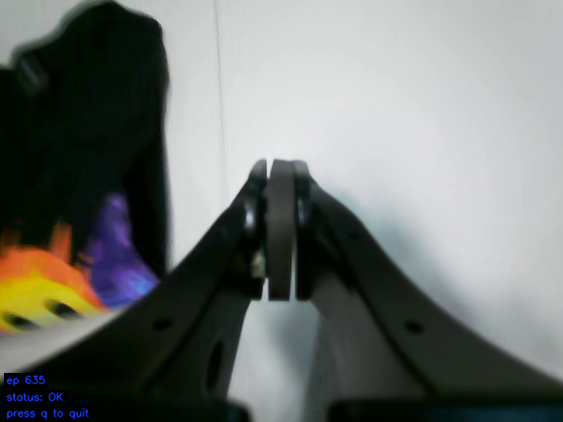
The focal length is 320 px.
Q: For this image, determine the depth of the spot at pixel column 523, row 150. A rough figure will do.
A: 194 millimetres
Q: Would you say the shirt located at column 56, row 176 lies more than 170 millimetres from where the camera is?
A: yes
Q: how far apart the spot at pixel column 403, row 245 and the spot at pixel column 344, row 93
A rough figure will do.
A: 112 millimetres
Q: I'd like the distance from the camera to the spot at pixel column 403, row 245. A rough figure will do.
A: 198 millimetres
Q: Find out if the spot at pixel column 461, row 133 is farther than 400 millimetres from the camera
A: no
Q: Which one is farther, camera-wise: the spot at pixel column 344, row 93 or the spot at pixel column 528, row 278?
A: the spot at pixel column 344, row 93
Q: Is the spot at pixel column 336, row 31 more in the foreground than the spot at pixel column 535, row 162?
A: no
